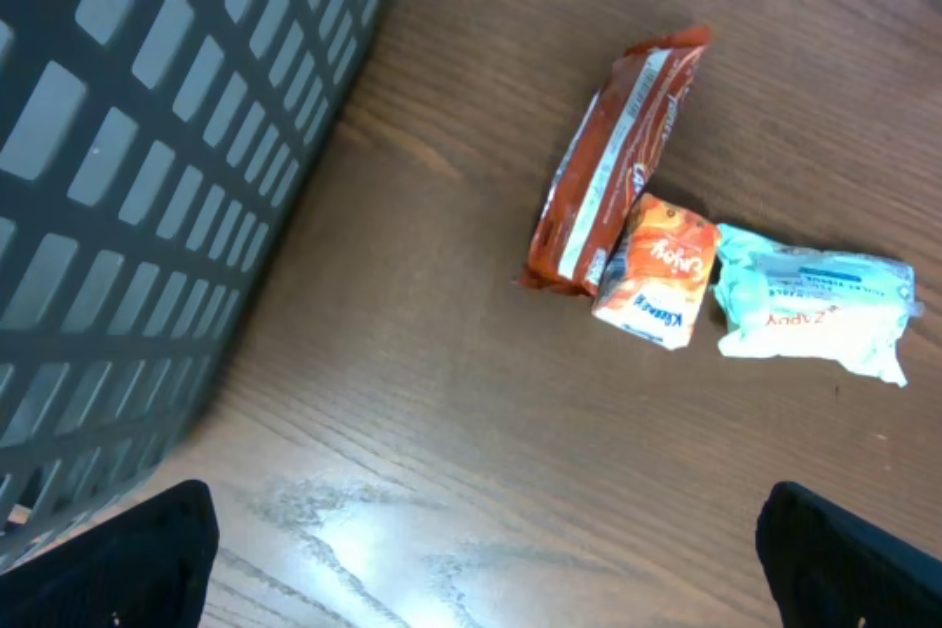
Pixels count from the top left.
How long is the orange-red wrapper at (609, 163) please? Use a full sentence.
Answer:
End to end, the orange-red wrapper at (609, 163) spans about 6.3 inches.
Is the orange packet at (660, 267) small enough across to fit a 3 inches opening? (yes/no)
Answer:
Yes
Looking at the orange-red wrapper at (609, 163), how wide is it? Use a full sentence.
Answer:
The true width of the orange-red wrapper at (609, 163) is 1.9 inches.
